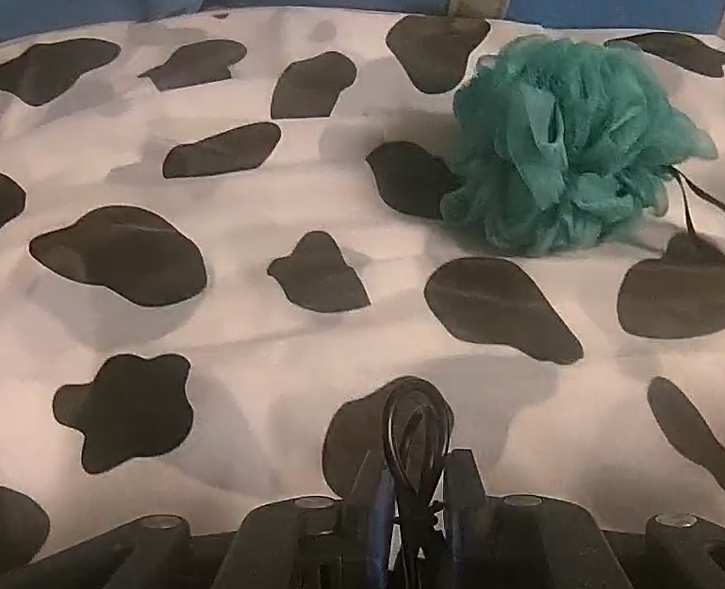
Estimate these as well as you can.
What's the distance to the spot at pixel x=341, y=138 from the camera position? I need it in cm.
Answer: 38.1 centimeters.
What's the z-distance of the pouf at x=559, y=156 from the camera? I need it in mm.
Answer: 297 millimeters.
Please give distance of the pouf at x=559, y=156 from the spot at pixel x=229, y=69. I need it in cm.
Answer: 22.4 centimeters.
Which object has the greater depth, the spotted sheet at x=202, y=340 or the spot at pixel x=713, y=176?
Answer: The spot at pixel x=713, y=176.
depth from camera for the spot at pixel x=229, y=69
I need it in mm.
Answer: 419 millimeters.
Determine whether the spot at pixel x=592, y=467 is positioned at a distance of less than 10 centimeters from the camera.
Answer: No.
